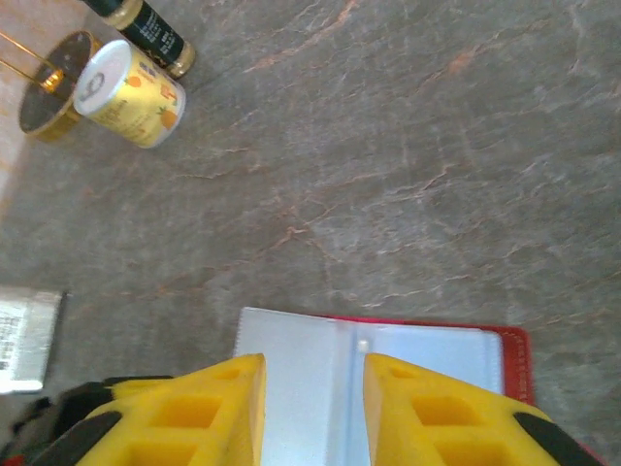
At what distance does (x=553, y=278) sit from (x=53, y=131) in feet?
1.759

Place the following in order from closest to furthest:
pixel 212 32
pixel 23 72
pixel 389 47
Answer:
pixel 389 47
pixel 212 32
pixel 23 72

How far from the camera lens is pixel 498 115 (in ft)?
0.700

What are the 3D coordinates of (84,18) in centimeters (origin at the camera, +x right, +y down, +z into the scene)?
(-33.9, -31.2, 55.5)

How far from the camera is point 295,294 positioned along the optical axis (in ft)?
0.787

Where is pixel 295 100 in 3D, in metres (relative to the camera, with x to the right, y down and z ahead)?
(-0.015, -0.100, 0.293)

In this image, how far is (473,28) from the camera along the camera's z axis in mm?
238

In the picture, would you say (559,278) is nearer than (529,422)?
No

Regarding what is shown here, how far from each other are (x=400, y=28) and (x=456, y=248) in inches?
6.51

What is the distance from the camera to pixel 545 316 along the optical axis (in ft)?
0.568

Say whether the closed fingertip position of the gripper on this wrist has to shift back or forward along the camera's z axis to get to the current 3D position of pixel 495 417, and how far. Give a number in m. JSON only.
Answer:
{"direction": "back", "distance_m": 0.031}

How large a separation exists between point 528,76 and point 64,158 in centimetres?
48.1

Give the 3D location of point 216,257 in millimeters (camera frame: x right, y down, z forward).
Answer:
(-72, 21, 282)

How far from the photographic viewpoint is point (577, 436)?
15.5 centimetres

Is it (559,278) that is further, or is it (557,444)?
(559,278)

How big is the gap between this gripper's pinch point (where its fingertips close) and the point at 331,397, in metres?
0.117

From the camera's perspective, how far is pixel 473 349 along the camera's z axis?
0.576 ft

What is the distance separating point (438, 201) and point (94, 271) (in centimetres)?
31.1

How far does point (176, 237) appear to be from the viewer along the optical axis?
310 mm

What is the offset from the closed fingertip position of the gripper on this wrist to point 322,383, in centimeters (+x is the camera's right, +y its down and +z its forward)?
(0.4, 4.7, 10.9)

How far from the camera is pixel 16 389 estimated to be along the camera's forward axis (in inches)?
6.00

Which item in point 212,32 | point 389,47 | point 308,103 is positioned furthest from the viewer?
point 212,32

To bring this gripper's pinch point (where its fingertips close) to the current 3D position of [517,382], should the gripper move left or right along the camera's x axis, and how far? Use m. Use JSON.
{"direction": "right", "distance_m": 0.090}

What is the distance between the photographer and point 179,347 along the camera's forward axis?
10.75 inches

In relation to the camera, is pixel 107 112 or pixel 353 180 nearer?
pixel 353 180

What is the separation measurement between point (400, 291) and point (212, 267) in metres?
0.142

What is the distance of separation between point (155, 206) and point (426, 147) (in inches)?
9.29
